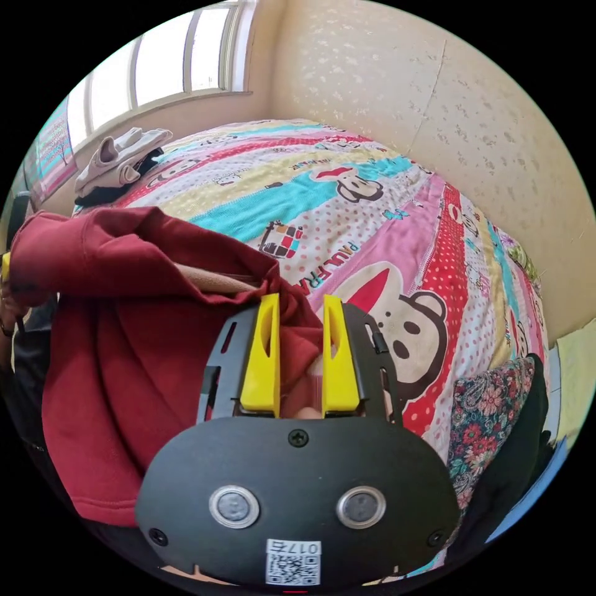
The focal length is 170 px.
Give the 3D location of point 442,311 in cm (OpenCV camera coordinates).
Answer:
(22.9, 1.0, 22.1)

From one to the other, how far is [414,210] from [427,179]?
2.149ft

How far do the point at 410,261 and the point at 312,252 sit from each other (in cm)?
18.7

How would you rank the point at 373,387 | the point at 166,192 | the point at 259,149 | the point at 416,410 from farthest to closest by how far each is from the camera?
the point at 259,149
the point at 166,192
the point at 416,410
the point at 373,387

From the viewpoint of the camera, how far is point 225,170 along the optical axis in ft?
1.13

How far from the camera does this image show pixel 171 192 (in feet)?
0.94

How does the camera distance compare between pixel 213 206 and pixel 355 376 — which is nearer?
pixel 355 376

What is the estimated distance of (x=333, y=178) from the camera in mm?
371

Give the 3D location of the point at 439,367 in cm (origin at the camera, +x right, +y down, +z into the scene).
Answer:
(18.9, 8.3, 17.8)

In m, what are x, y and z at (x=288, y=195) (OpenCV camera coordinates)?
(-0.019, -0.222, 0.315)

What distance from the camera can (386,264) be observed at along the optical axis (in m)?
0.27

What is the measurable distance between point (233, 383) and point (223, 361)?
1.3cm

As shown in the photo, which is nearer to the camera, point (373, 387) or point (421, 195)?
point (373, 387)

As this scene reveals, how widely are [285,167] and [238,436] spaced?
51.7cm

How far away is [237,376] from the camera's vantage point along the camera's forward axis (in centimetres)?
6.8

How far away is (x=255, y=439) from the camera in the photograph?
0.142 feet

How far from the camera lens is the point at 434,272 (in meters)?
0.27

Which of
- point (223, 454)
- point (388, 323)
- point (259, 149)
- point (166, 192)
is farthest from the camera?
point (259, 149)

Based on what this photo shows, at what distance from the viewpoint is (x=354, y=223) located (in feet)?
1.02

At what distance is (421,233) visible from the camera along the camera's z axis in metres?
0.33

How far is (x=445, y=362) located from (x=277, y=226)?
0.33 metres

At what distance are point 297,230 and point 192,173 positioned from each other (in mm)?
364

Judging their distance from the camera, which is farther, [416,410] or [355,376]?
[416,410]
